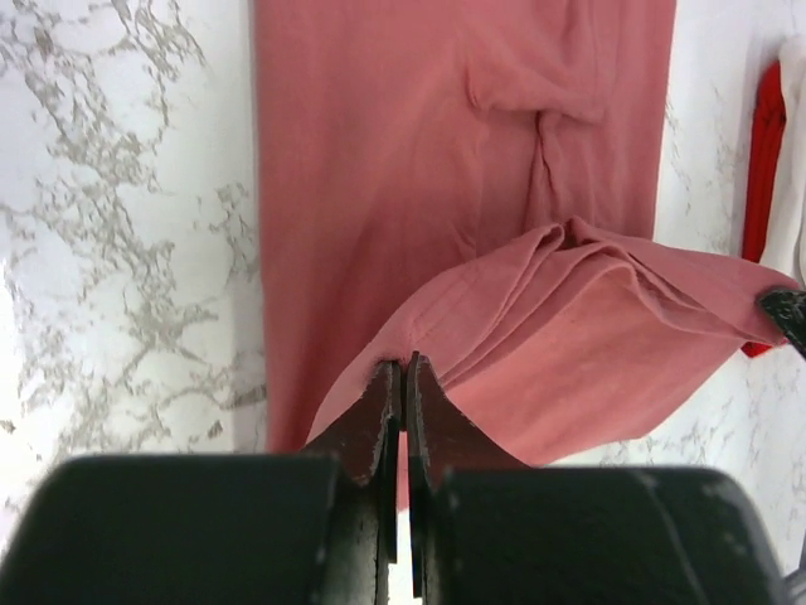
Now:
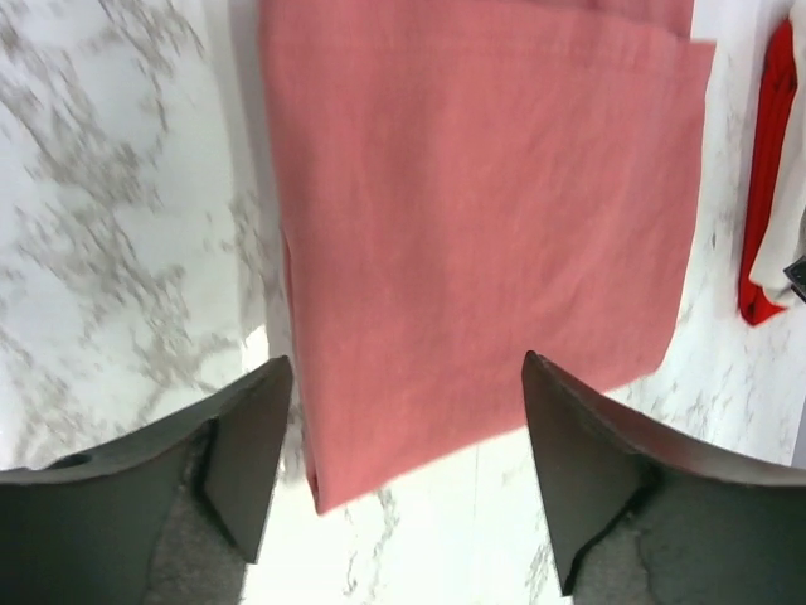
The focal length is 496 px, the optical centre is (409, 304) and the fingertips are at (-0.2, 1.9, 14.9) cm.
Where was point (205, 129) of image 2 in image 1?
[201, 125]
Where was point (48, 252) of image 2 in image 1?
[59, 220]
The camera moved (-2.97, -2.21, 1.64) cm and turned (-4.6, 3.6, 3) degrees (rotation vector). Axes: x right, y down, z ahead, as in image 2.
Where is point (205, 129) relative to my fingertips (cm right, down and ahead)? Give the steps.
In image 1: (201, 125)
Lens distortion: small
Without the rotation = (201, 125) rotated by (4.6, -3.6, -3) degrees = (145, 85)
Disparity in x = 145 - 205 = -60 px
Pixels from centre = 145 - 409 = -264 px
Depth = (focal length * move right - pixels from centre * move ahead) / disparity = (496 * (-2.97) - (-264) * 1.64) / (-60) = (-1473.12 - (-432.96)) / (-60) = -1040.16 / (-60) = 17.3 cm
Right of the camera = (x - centre x) * depth / focal length = (205 - 409) * 17.3 / 496 = -7.1 cm
Down from the camera = (y - centre y) * depth / focal length = (129 - 304) * 17.3 / 496 = -6.1 cm
From the fingertips = (right, down, depth) - fingertips = (-7.1, -6.1, 17.3) - (-0.2, 1.9, 14.9) = (-6.9, -8.0, 2.4) cm
Would the fingertips close on that exact spot? no
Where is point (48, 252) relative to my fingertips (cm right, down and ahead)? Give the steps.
In image 1: (59, 220)
Lens distortion: small
Without the rotation = (59, 220) rotated by (4.6, -3.6, -3) degrees = (-2, 194)
Disparity in y = 194 - 252 = -58 px
Pixels from centre = 194 - 304 = -110 px
Depth = (focal length * move down - pixels from centre * move ahead) / disparity = (496 * (-2.21) - (-110) * 1.64) / (-58) = (-1096.16 - (-180.4)) / (-58) = -915.76 / (-58) = 15.8 cm
Right of the camera: about -11.7 cm
Down from the camera: about -1.7 cm
From the fingertips = (right, down, depth) - fingertips = (-11.7, -1.7, 15.8) - (-0.2, 1.9, 14.9) = (-11.5, -3.6, 0.9) cm
Would the fingertips close on that exact spot? no
